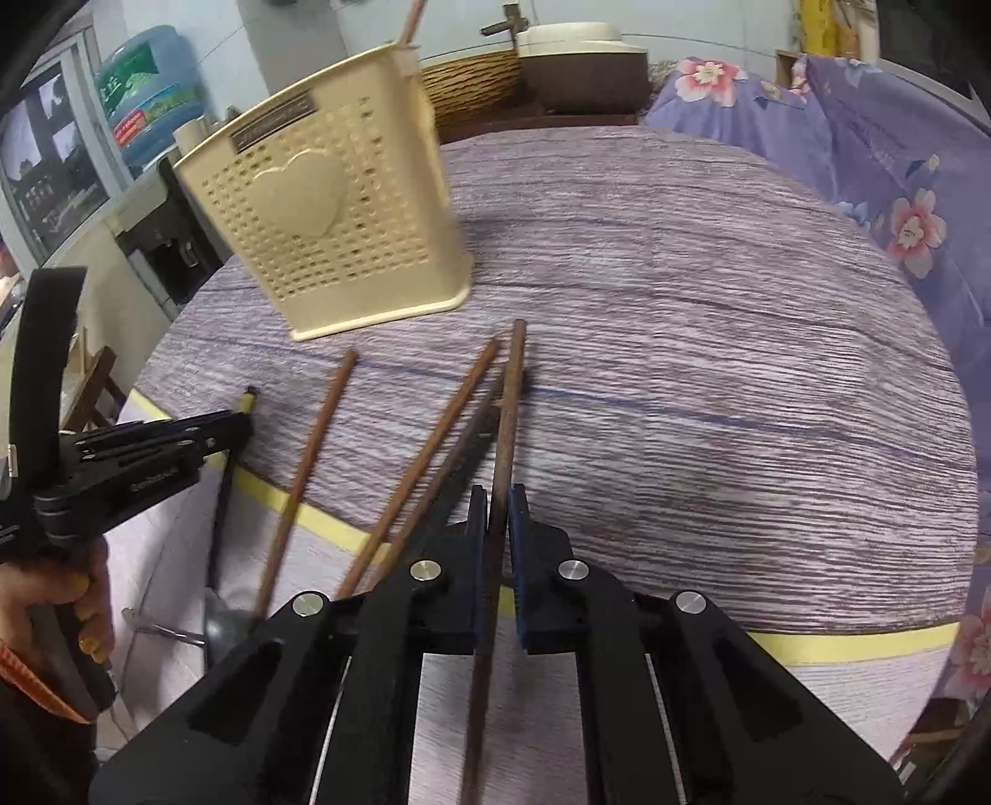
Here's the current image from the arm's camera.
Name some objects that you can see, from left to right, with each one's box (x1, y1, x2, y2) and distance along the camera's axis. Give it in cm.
cream plastic basket: [177, 43, 472, 340], 15.6 cm
brown wicker basket: [421, 50, 520, 126], 55.7 cm

